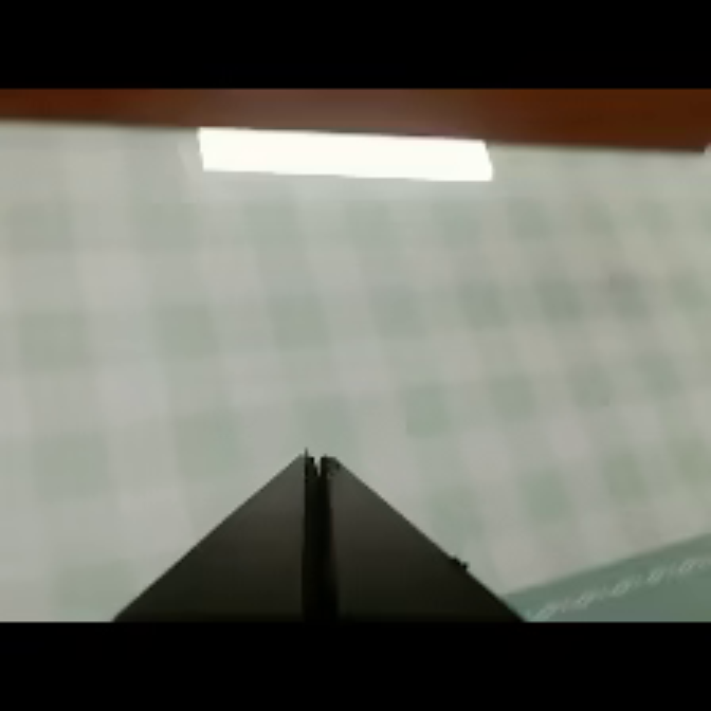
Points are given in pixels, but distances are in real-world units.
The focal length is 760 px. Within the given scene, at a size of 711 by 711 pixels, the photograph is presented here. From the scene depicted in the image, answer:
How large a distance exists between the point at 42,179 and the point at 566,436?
0.396 metres

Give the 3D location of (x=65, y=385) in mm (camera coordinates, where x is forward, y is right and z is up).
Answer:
(428, -149, -10)

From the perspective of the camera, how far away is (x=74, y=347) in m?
0.437

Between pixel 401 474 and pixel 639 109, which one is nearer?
pixel 401 474

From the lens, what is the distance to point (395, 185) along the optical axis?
1.874ft

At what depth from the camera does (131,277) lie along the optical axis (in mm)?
465

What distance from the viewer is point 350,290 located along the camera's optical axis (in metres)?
0.524

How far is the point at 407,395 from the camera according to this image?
516 millimetres

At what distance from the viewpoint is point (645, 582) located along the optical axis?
539 mm

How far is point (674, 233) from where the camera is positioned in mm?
682

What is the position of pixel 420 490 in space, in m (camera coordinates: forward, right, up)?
(0.495, 0.058, -0.080)

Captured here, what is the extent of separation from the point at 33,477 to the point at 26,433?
0.080 feet

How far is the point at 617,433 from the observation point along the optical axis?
576 mm

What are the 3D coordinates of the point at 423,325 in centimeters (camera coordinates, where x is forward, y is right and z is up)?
(53.9, 6.5, 3.0)

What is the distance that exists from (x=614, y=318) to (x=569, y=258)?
0.200 ft

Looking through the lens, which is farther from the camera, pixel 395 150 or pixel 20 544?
pixel 395 150

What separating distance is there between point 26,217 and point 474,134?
352mm

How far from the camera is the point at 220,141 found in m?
0.519

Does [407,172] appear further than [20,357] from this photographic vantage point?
Yes

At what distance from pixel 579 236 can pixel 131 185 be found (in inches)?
14.29

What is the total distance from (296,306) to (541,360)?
0.644 feet
